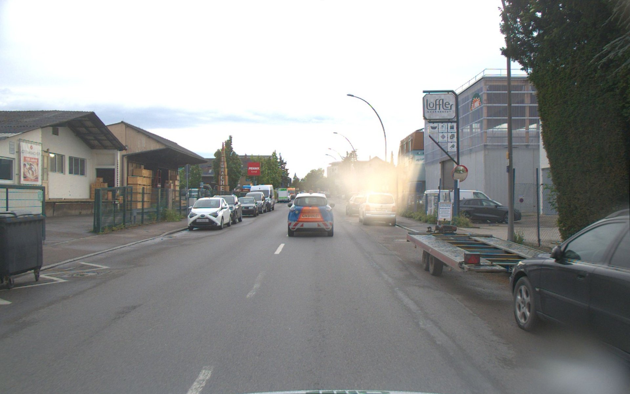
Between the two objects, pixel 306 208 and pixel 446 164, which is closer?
pixel 306 208

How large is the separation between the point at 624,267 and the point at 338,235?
15.8 meters

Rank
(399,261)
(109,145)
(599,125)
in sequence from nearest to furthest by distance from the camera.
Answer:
(599,125)
(399,261)
(109,145)

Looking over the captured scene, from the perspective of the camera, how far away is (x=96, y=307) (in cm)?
761

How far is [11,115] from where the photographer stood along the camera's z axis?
3474 centimetres

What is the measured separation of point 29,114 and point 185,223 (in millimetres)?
15471

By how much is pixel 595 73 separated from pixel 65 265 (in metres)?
12.5

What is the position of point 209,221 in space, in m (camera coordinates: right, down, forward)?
(-5.14, 1.22, 24.58)

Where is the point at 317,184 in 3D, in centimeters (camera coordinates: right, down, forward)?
(-9, -31, 1890)

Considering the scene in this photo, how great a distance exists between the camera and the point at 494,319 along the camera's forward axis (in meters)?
6.80

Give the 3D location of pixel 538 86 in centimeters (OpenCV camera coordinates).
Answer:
(560, -263, 1359)

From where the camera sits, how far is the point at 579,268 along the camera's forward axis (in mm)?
5133

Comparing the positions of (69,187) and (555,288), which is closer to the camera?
(555,288)

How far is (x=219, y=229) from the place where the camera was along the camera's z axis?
82.5 feet

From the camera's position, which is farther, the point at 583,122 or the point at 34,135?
the point at 34,135

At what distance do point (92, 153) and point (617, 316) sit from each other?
1693 inches

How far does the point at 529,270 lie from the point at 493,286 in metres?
2.89

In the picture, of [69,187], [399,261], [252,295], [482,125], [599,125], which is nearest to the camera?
[252,295]

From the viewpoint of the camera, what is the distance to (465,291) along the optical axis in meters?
8.70

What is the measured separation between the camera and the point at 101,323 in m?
6.52

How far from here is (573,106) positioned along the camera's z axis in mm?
11807

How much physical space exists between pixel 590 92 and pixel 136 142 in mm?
41648

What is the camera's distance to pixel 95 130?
39.0 meters
